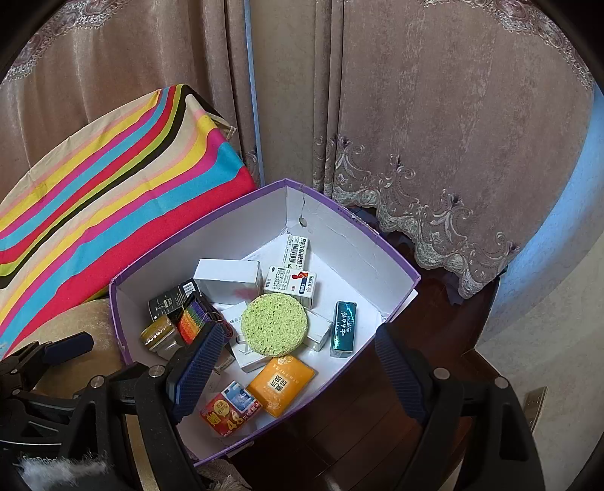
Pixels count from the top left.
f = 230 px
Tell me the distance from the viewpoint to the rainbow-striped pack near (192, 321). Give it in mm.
about 261 mm
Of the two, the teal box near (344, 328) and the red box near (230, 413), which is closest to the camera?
the red box
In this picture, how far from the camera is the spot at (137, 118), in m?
about 0.486 m
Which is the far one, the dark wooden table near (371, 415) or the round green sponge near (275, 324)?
the dark wooden table
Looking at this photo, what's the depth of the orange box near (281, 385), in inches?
about 9.7 in
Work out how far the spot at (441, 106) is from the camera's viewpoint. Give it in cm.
about 50.7 cm
